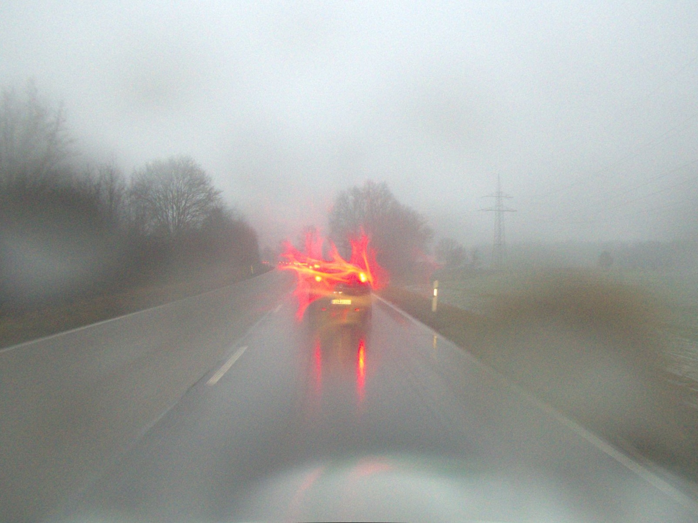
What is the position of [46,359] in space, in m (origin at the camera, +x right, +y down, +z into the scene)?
(-4.63, 1.43, 10.77)

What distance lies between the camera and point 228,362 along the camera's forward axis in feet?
33.6

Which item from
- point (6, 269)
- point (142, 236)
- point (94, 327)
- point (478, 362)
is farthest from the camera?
point (142, 236)

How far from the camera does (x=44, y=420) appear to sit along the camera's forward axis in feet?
22.2

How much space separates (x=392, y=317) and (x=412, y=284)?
358 centimetres

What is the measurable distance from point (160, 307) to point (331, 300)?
7.47m

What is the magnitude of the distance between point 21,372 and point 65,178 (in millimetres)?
20918

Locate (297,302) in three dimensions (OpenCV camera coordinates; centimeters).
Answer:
(-126, 96, 1739)

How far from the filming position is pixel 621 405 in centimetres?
722

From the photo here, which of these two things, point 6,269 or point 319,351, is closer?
point 319,351

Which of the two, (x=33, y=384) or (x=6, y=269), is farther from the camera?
(x=6, y=269)

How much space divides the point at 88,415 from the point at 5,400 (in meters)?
1.34

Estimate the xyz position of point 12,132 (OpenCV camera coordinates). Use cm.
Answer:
(-1280, -469, 2677)

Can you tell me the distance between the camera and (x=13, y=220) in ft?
97.2

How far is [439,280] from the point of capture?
2086cm

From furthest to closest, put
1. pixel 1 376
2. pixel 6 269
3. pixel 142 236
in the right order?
pixel 142 236 > pixel 6 269 > pixel 1 376

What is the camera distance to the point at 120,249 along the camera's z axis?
3835 centimetres

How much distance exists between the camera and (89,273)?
33.2m

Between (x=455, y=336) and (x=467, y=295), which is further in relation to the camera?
(x=467, y=295)

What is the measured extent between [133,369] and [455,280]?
12766mm

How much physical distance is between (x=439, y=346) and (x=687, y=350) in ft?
62.1

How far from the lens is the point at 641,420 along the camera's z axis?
6.76 m

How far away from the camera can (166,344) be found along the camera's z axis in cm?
1276
